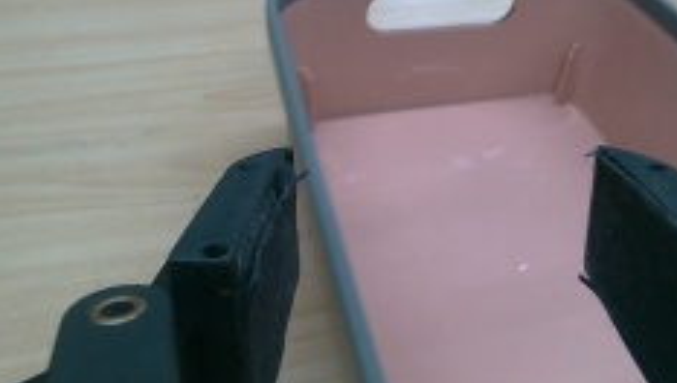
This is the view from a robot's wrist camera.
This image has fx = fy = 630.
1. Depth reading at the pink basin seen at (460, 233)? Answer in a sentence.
It's roughly 29.9 centimeters from the lens.
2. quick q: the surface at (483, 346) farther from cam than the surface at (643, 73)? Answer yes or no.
no
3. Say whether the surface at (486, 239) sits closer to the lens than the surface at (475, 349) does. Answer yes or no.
no
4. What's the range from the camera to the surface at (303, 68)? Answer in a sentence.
It's about 32.5 centimeters away.
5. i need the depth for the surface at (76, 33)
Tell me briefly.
Roughly 41.7 centimeters from the viewpoint.
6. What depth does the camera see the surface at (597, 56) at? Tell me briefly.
Looks like 34.0 centimeters.
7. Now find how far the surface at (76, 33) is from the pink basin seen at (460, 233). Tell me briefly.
28.5 centimeters or so.
